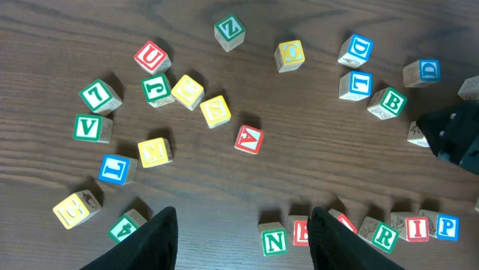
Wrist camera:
[request] Tapping the block at <78, 207> on its left edge sends it which way, toward the centre or away from the centre of the image? Answer in JSON.
[reply] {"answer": "toward the centre"}
[request] On a mirror-reversed display of this view, which side of the block at <78, 207> would the red-rimmed cube at <248, 139> show up on, left or right? Answer in JSON.
[reply] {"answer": "left"}
